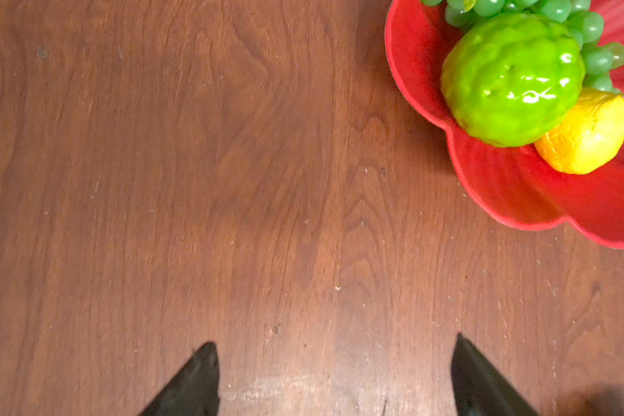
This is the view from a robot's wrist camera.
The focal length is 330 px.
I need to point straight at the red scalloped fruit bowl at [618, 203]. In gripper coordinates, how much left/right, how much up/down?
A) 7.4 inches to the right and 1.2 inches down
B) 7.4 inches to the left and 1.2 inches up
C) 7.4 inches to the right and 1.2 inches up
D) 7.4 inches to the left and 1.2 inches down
A) 7.4 inches to the right and 1.2 inches down
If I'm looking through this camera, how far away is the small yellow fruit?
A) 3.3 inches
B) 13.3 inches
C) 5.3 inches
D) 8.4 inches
D) 8.4 inches
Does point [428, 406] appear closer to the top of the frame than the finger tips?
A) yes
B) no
B) no
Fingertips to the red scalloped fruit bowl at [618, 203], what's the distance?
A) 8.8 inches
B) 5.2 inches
A) 8.8 inches
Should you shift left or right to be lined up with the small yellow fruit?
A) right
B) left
A) right
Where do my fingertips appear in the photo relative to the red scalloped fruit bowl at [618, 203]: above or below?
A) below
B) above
A) below
